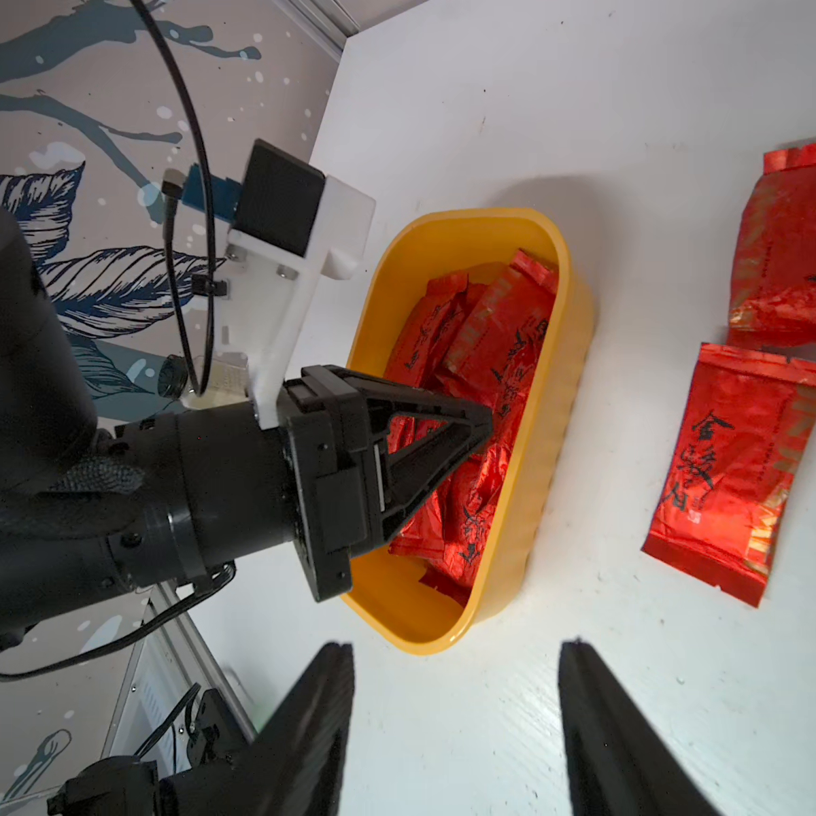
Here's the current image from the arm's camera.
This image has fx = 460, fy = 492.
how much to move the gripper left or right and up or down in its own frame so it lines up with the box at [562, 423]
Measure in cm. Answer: Right 6.6 cm / down 4.6 cm.
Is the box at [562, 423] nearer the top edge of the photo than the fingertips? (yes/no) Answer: Yes.
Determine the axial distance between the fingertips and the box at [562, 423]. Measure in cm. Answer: Roughly 18.1 cm.
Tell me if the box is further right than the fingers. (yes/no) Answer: Yes.
